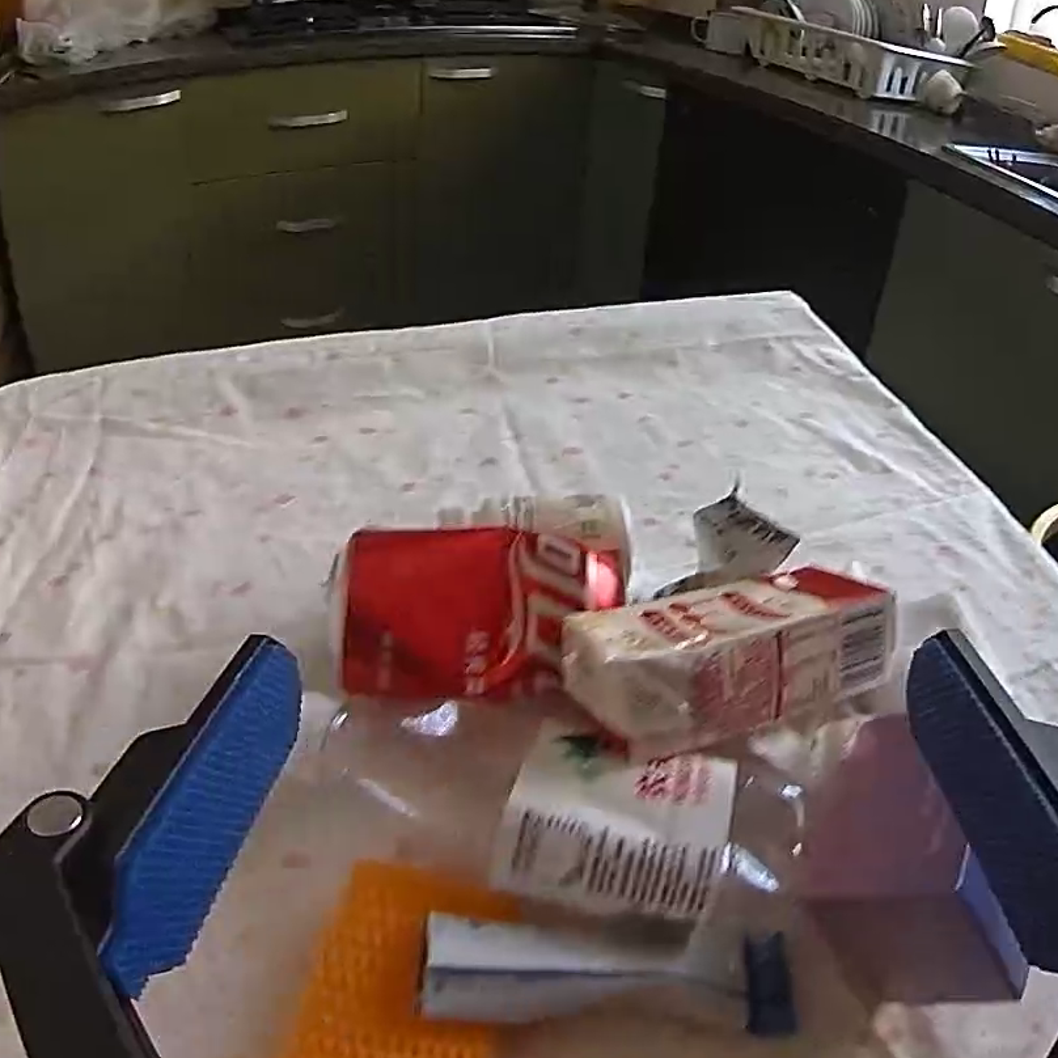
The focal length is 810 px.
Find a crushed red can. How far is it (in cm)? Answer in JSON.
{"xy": [452, 612], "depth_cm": 28.3}
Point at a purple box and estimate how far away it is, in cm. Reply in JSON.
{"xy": [896, 889], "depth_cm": 18.7}
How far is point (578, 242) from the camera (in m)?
1.859
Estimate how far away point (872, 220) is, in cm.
111.0
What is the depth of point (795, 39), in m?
1.451
